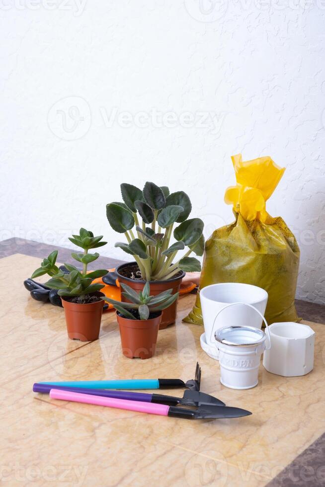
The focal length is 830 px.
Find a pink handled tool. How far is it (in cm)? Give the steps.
Position in the image: (151, 406)
Opposite edges: (49, 394), (249, 414)
Apparent span = √((249 - 49)² + (414 - 394)²) = 201 px
True span ≈ 21.8 cm
Depth = focal length · true span / apparent span = 830 · 21.8 / 201 = 90.0 cm
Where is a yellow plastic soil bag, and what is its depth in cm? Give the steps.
Position in the image: (254, 243)
Opposite edges: (248, 324), (251, 161)
Apparent span = √((251 - 248)² + (324 - 161)²) = 163 px
True span ≈ 22.0 cm
Depth = focal length · true span / apparent span = 830 · 22.0 / 163 = 112.0 cm
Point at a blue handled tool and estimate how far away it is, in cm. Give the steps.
Position in the image: (136, 383)
Opposite edges: (40, 383), (199, 381)
Apparent span = √((199 - 40)² + (383 - 381)²) = 159 px
True span ≈ 18.2 cm
Depth = focal length · true span / apparent span = 830 · 18.2 / 159 = 95.0 cm
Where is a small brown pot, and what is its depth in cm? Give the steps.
Position in the image: (154, 291)
Opposite edges: (118, 267), (176, 307)
Apparent span = √((176 - 118)² + (307 - 267)²) = 70 px
True span ≈ 9.6 cm
Depth = focal length · true span / apparent span = 830 · 9.6 / 70 = 113.8 cm
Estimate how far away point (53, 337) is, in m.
1.099
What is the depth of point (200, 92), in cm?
135.8
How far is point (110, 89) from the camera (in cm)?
149.5
